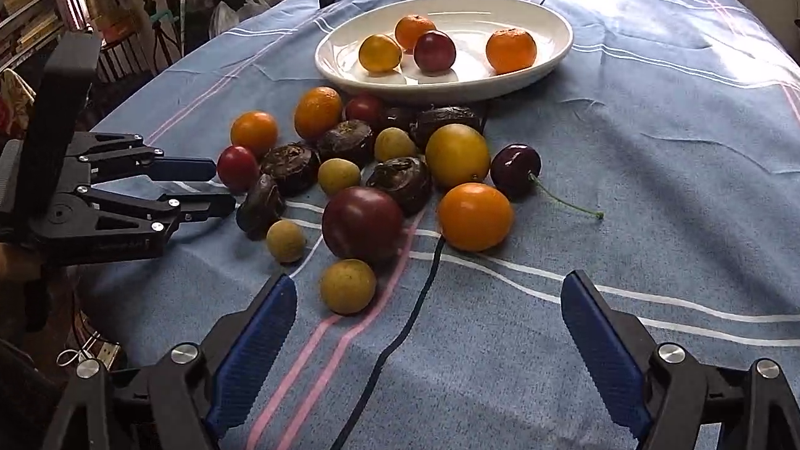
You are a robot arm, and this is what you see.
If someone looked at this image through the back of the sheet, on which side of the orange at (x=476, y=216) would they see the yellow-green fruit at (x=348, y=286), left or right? Right
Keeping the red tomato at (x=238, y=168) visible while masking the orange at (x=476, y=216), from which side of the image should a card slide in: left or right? Right
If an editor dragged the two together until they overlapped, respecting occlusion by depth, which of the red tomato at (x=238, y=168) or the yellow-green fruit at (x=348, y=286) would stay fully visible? The yellow-green fruit
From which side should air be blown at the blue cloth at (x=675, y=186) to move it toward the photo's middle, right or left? Right
